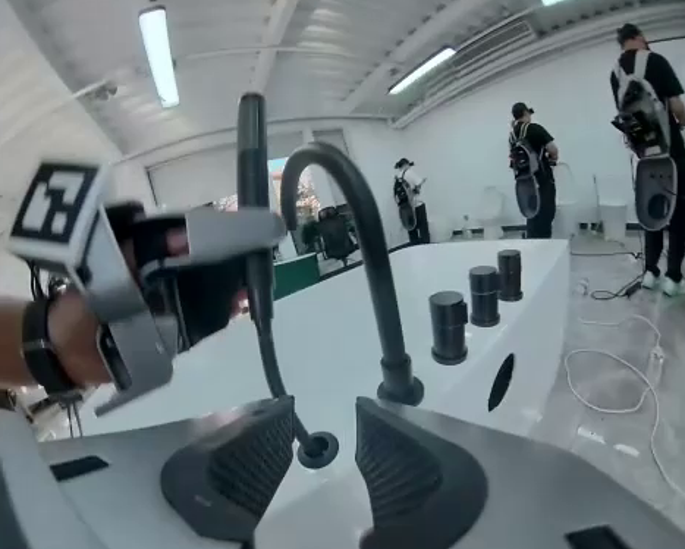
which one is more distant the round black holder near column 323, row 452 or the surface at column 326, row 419 The surface at column 326, row 419.
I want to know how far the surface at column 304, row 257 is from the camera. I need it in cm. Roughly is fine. 294 cm.
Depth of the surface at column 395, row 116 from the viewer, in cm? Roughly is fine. 415 cm.
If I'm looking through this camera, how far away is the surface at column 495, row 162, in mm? 3110 mm.
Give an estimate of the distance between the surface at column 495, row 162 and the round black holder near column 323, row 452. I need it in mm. 4369 mm.
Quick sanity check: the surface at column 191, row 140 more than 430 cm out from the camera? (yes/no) No.
